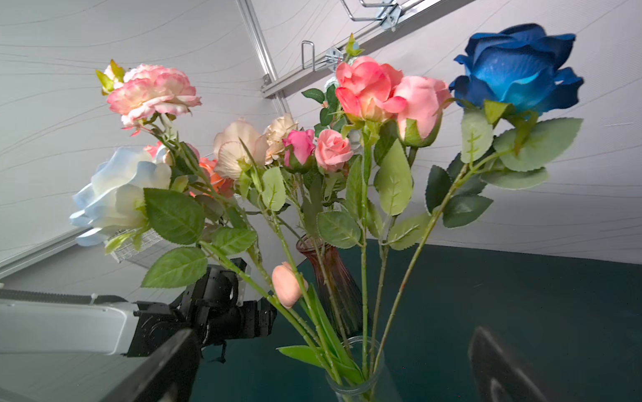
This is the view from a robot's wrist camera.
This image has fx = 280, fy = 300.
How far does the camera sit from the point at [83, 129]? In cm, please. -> 67.0
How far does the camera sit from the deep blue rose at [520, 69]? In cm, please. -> 16.9
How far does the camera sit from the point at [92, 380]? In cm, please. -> 68.7
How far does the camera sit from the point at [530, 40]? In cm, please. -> 16.6
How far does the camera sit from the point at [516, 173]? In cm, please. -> 20.6
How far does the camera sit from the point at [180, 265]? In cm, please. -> 25.4
